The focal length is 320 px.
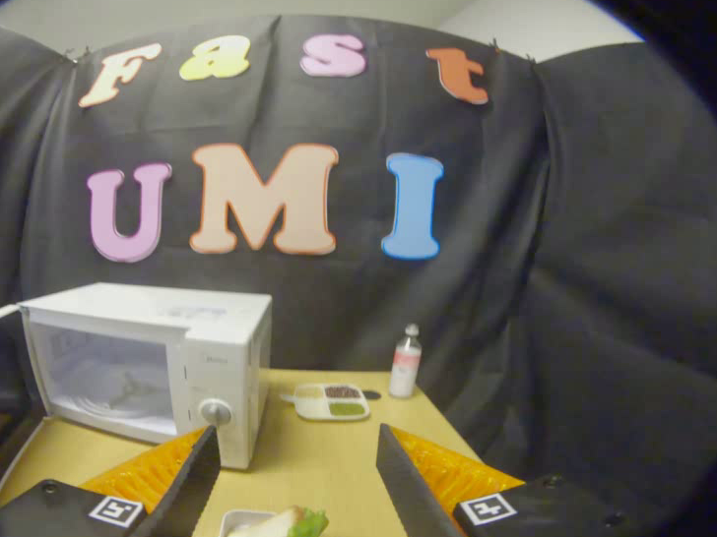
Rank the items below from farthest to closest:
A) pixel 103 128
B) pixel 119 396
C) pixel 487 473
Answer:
pixel 103 128
pixel 119 396
pixel 487 473

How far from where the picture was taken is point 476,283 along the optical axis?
83.2 centimetres

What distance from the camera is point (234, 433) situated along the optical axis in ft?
1.084

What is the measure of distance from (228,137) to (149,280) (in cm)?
47.4

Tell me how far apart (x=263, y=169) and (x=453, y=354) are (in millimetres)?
750

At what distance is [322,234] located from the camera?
0.749m

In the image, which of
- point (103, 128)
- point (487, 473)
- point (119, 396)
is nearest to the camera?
point (487, 473)

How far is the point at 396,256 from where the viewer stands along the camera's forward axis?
31.01 inches

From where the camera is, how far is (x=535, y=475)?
64.0 centimetres

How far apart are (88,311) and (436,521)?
497mm

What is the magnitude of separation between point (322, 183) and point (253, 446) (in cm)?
65.0

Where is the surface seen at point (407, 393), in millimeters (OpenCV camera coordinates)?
(122, 320, 666)

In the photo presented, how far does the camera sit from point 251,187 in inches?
28.05

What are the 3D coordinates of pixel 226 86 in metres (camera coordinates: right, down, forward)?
(-0.330, -0.595, 0.687)

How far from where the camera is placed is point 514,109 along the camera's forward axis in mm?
812

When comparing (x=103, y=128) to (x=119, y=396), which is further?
(x=103, y=128)

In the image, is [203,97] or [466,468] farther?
[203,97]

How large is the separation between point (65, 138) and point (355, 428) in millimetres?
1232

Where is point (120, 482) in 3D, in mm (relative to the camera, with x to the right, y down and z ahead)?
(-77, 82, 59)

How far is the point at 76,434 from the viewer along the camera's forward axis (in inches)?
11.46

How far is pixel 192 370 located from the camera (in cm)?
32.0

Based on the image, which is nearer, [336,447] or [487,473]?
[487,473]

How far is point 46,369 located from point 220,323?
34.4 centimetres
